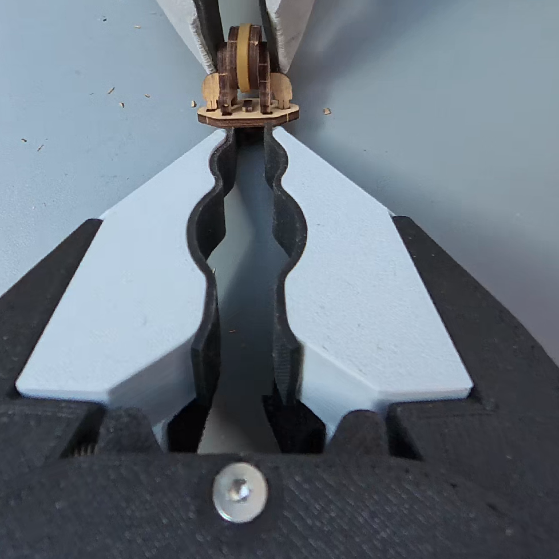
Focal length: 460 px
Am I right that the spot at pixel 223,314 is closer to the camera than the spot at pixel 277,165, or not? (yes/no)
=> No.
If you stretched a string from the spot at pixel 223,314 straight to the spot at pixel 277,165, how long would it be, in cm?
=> That's roughly 5 centimeters.
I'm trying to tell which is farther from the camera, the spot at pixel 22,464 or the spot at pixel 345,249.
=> Probably the spot at pixel 345,249.
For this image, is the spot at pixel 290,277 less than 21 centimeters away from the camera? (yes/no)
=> Yes.
